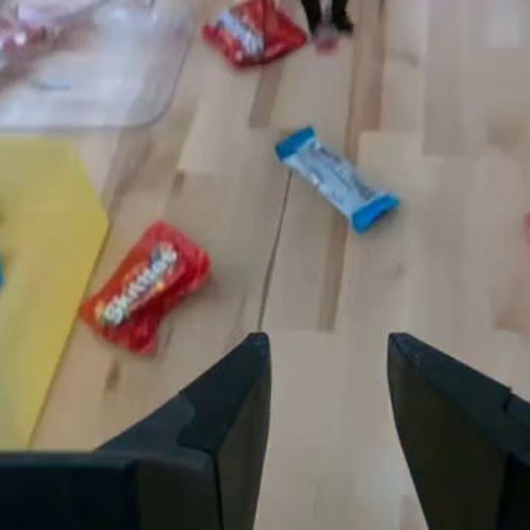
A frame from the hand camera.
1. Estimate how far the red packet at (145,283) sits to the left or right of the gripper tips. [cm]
Maybe 9.8 cm left.
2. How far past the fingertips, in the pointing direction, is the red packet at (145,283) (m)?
Around 0.175 m forward.
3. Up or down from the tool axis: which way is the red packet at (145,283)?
It's down.
